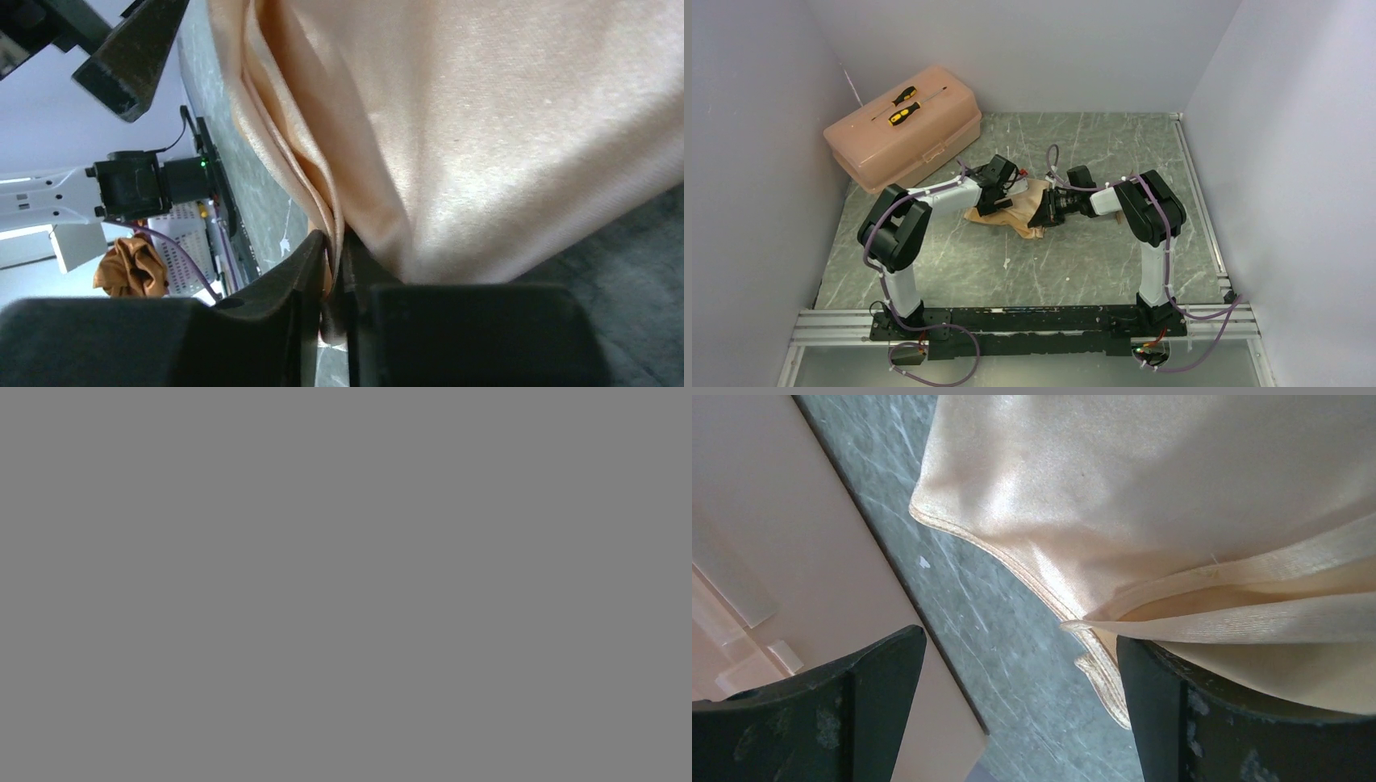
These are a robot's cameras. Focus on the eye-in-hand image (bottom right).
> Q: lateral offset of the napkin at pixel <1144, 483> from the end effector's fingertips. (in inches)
right by 1.7 inches
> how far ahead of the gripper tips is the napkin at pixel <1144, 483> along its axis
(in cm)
approximately 2.1 centimeters
